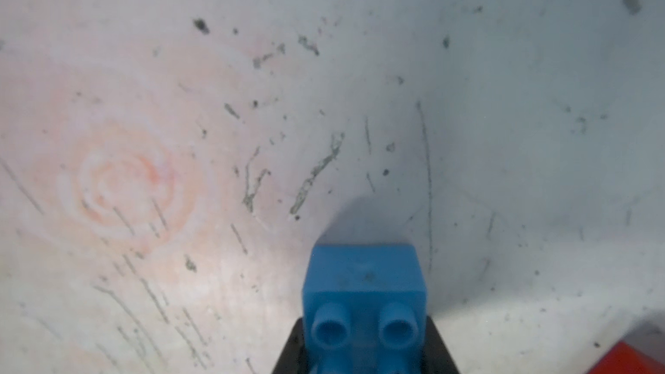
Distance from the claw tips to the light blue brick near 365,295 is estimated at 3.0 cm.
